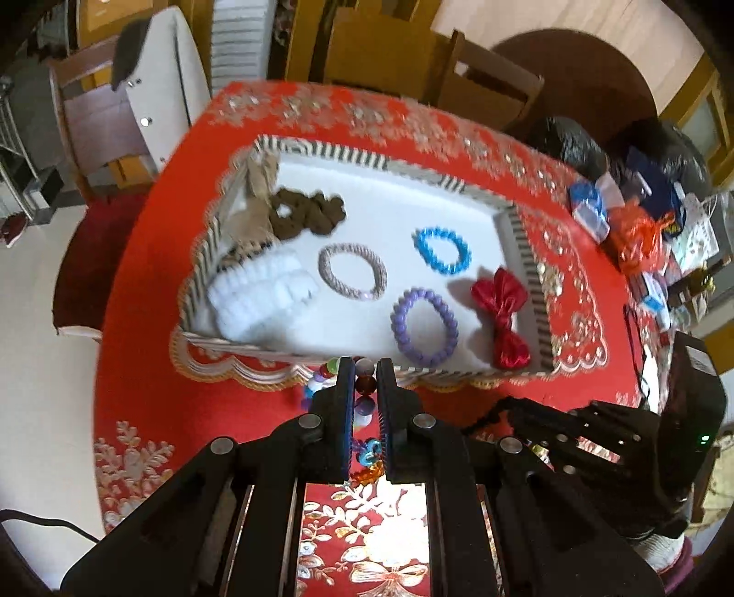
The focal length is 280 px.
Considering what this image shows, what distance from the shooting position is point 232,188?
222mm

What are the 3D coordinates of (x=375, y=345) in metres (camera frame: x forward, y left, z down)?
(0.230, -0.009, 0.036)

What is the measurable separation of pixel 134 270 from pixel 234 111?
287mm

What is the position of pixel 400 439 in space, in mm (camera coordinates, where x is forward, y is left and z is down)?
(76, -11, 41)

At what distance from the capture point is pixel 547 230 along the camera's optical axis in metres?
0.394

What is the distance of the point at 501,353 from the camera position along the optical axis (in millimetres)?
242

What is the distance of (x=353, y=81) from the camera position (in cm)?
71.2

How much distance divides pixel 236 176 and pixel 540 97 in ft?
3.536

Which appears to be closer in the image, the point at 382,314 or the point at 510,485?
the point at 510,485

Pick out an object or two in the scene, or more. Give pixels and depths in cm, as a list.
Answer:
- white fluffy scrunchie [262,299]: 18.5 cm

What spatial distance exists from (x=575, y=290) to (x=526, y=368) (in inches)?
8.18

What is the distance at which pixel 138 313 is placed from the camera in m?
0.187

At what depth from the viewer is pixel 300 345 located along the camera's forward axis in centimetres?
21.4

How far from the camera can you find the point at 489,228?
0.336 m

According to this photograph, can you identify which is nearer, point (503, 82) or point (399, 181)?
point (399, 181)

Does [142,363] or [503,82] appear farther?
[503,82]

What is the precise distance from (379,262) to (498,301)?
0.126 metres

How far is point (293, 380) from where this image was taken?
0.204 metres
